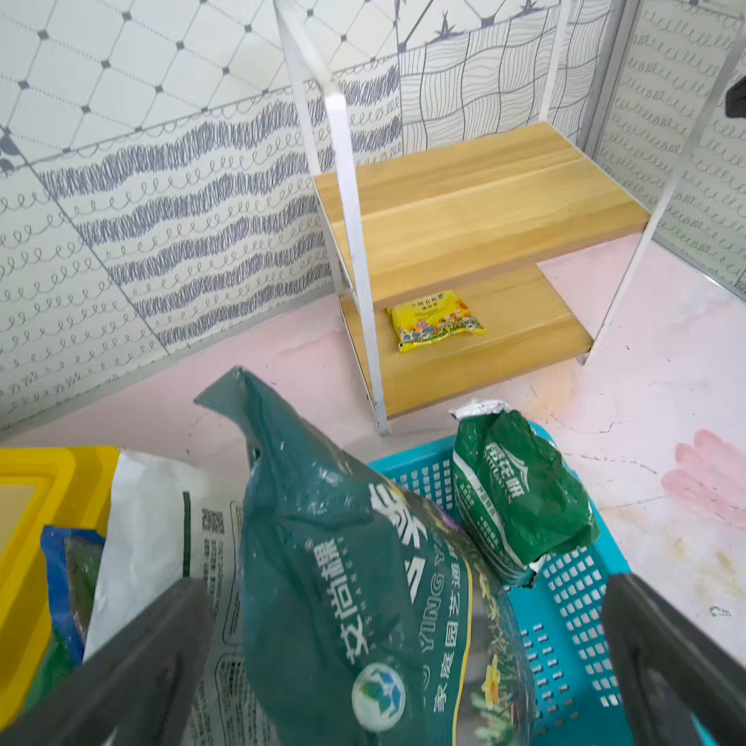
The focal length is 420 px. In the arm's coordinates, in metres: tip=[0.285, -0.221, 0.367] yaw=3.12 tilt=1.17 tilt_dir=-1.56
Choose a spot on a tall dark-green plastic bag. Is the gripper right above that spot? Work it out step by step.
Tall dark-green plastic bag: pixel (334, 517)
Spot straight below the gripper: (437, 702)
Error right in the picture ≈ -0.032 m
Error up in the picture ≈ 0.038 m
Picture right, in the arm's axes = (cos(yaw), sin(yaw)) = (cos(3.12), sin(3.12)) = (-1.000, 0.022)
Picture up, in the arm's axes = (-sin(yaw), cos(yaw)) = (-0.022, -1.000)
Move = error right · picture right + error up · picture up = -0.032 · (-1.000, 0.022) + 0.038 · (-0.022, -1.000) = (0.031, -0.039) m
Target = tip + move = (0.285, -0.221) + (0.031, -0.039) = (0.316, -0.260) m
Length of the move = √(0.031² + (-0.039)²) = 0.050 m
Lined up (within 0.02 m)? 0.050 ≥ 0.02, so no
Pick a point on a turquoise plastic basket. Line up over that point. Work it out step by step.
Turquoise plastic basket: pixel (566, 620)
Spot straight below the gripper: (437, 702)
Error right in the picture ≈ 0.121 m
Error up in the picture ≈ 0.056 m
Picture right, in the arm's axes = (cos(yaw), sin(yaw)) = (cos(3.12), sin(3.12)) = (-1.000, 0.022)
Picture up, in the arm's axes = (-sin(yaw), cos(yaw)) = (-0.022, -1.000)
Move = error right · picture right + error up · picture up = 0.121 · (-1.000, 0.022) + 0.056 · (-0.022, -1.000) = (-0.122, -0.053) m
Target = tip + move = (0.285, -0.221) + (-0.122, -0.053) = (0.163, -0.274) m
Length of the move = √((-0.122)² + (-0.053)²) = 0.133 m
Lined up before moving (within 0.02 m)? 0.133 ≥ 0.02, so no
